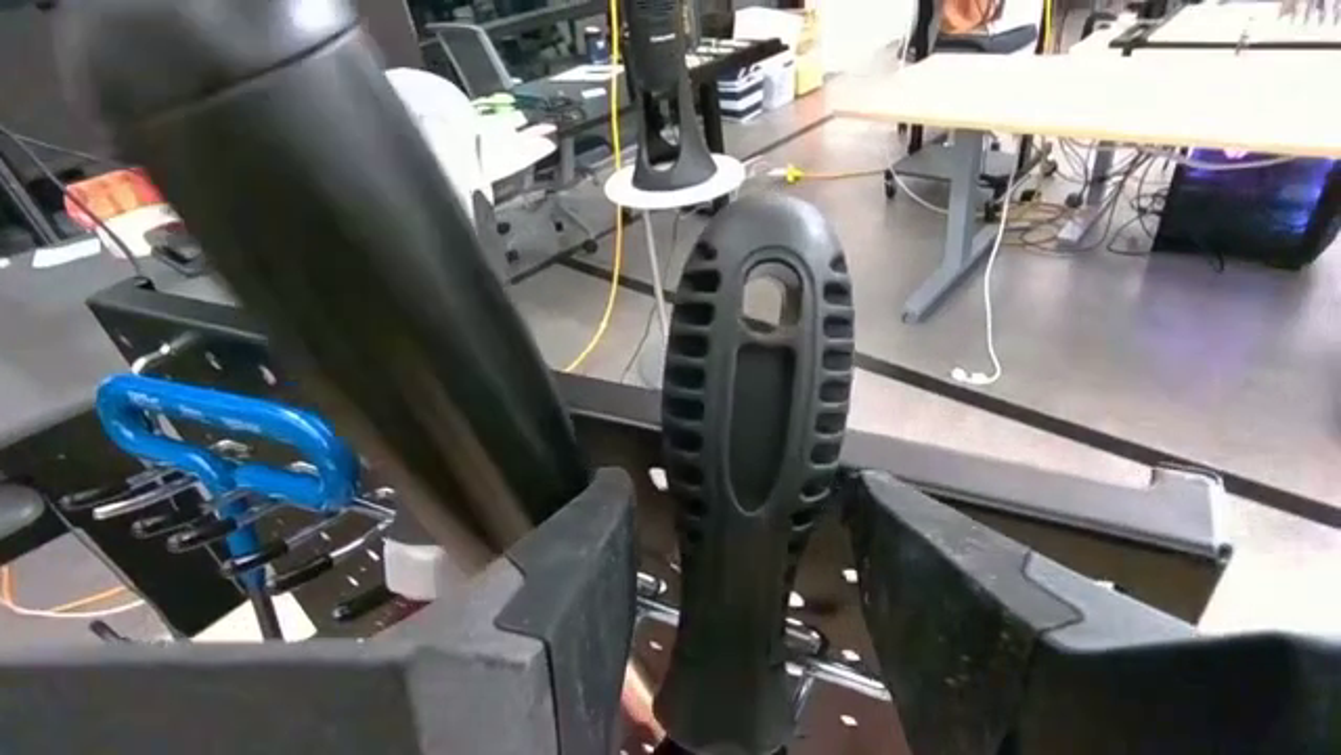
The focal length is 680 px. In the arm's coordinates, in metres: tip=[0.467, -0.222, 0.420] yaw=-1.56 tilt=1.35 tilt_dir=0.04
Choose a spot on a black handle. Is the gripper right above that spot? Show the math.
Black handle: at (757, 384)
Spot straight below the gripper: (748, 494)
Gap right in the picture ≈ 0.003 m
Gap up in the picture ≈ 0.000 m
Picture right, in the arm's axes = (cos(yaw), sin(yaw)) = (cos(-1.56), sin(-1.56)) = (0.011, -1.000)
Picture up, in the arm's axes = (-sin(yaw), cos(yaw)) = (1.000, 0.011)
Move = gap right × picture right + gap up × picture up = 0.003 × (0.011, -1.000) + 0.000 × (1.000, 0.011) = (0.000, -0.003) m
Goal = tip + move = (0.467, -0.222) + (0.000, -0.003) = (0.467, -0.225) m
Distance to move = √(0.000² + (-0.003)²) = 0.003 m
Lined up (within 0.02 m)? 0.003 < 0.02, so yes
